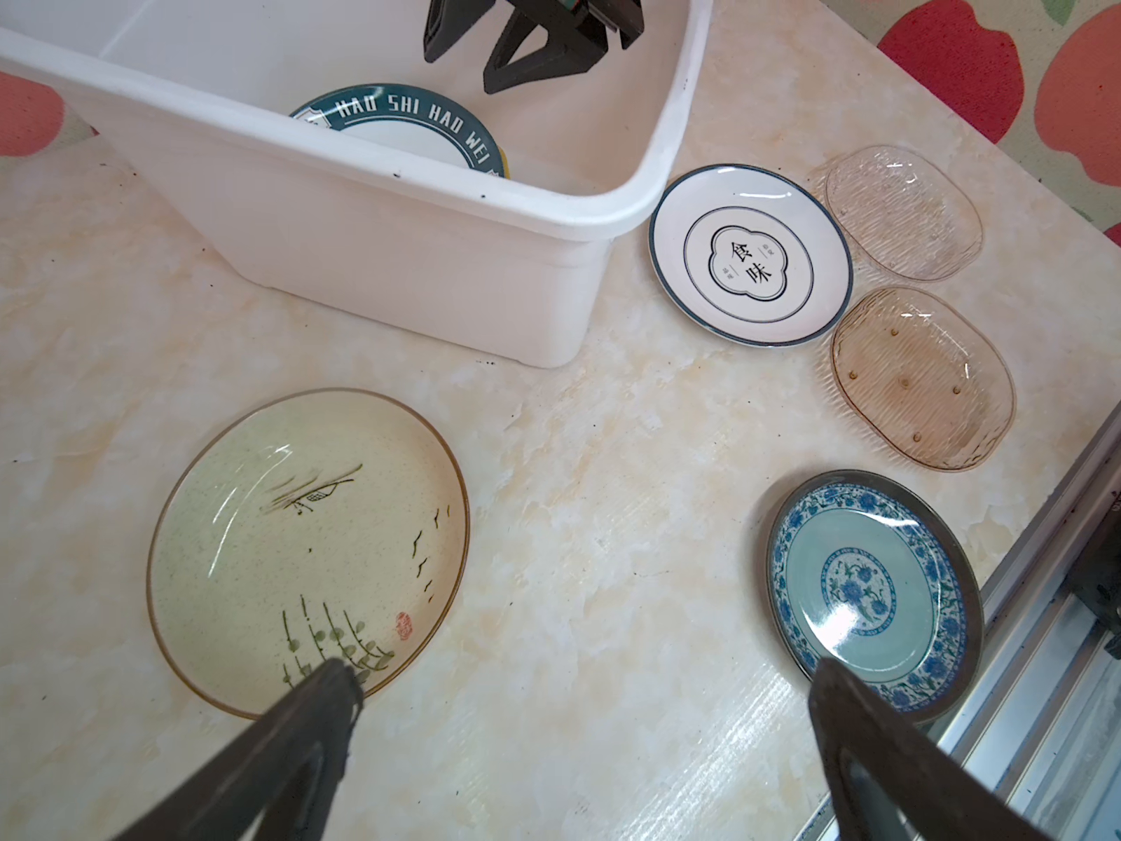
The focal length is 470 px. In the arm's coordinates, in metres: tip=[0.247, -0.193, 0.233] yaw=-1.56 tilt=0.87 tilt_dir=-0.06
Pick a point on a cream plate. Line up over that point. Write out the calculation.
Cream plate: pixel (305, 545)
Going straight down, the gripper lands at: (549, 644)
Gap right in the picture ≈ -0.155 m
Gap up in the picture ≈ 0.056 m
Picture right, in the arm's axes = (cos(yaw), sin(yaw)) = (cos(-1.56), sin(-1.56)) = (0.011, -1.000)
Picture up, in the arm's axes = (-sin(yaw), cos(yaw)) = (1.000, 0.011)
Move = gap right * picture right + gap up * picture up = -0.155 * (0.011, -1.000) + 0.056 * (1.000, 0.011) = (0.054, 0.156) m
Target = tip + move = (0.247, -0.193) + (0.054, 0.156) = (0.301, -0.037) m
Distance to move = sqrt(0.054^2 + 0.156^2) = 0.165 m
Lined up before the move (within 0.02 m)? 0.165 >= 0.02, so no
